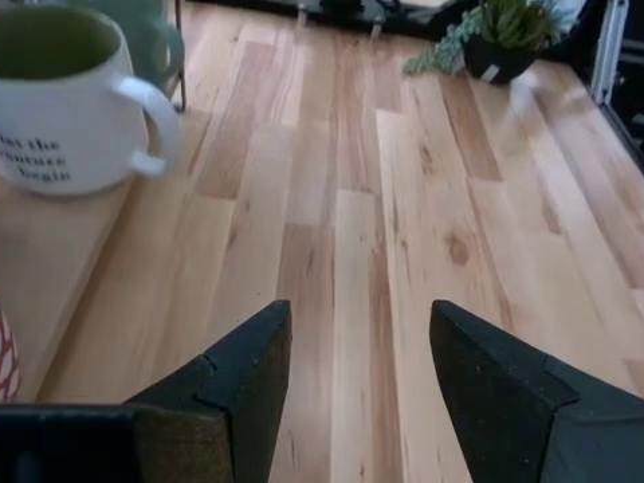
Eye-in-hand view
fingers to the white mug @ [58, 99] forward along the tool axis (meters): 0.152
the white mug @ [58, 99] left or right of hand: left
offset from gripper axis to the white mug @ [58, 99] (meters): left by 0.159, up by 0.050
